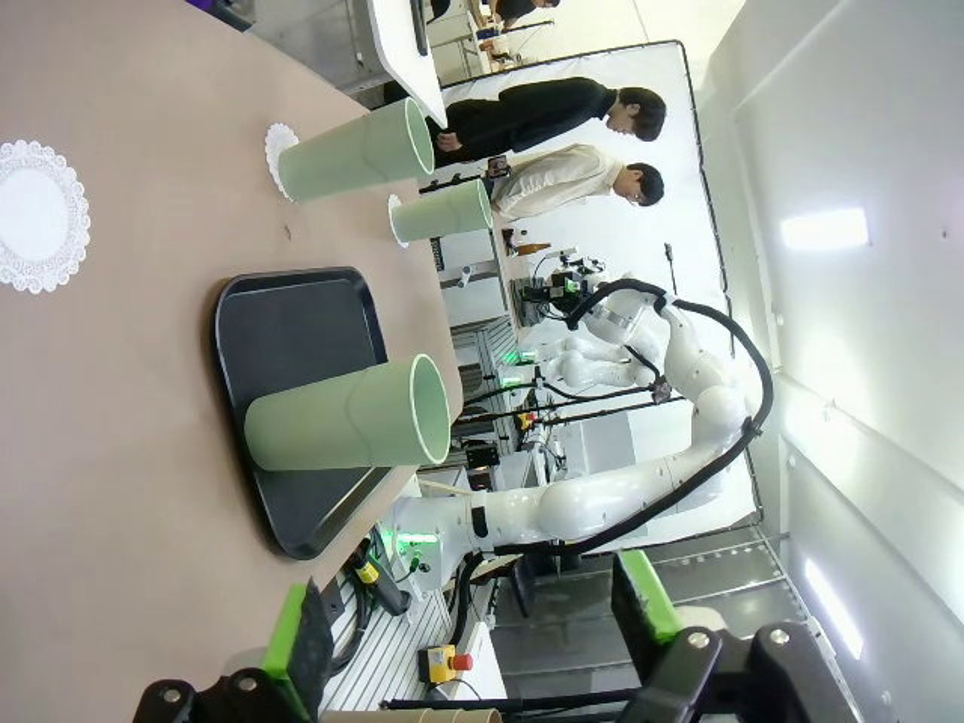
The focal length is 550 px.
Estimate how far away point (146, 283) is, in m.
0.33
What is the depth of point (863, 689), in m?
2.40
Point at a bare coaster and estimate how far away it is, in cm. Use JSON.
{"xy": [38, 211], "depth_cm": 23.7}
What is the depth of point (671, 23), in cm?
310.0
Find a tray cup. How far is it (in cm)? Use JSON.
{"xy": [348, 420], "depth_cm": 39.3}
